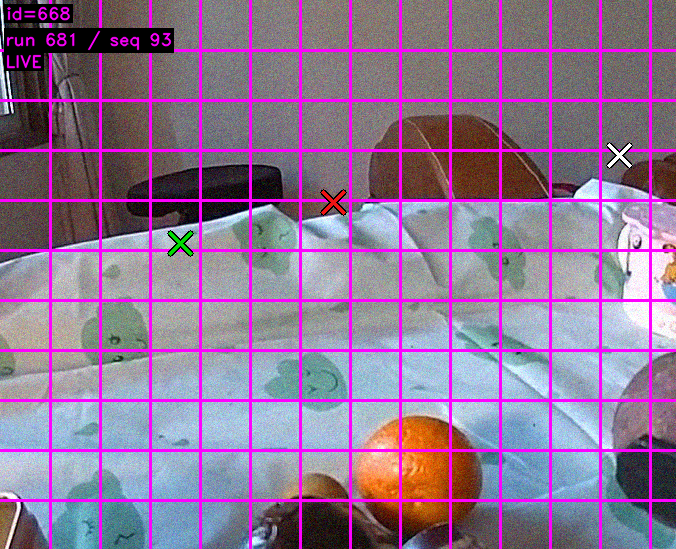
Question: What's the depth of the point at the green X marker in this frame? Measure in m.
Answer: about 0.38 m

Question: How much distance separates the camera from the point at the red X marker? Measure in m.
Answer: about 2.53 m

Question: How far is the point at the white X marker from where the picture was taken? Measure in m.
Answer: about 2.44 m

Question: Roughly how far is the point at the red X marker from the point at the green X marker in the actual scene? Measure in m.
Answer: about 2.17 m

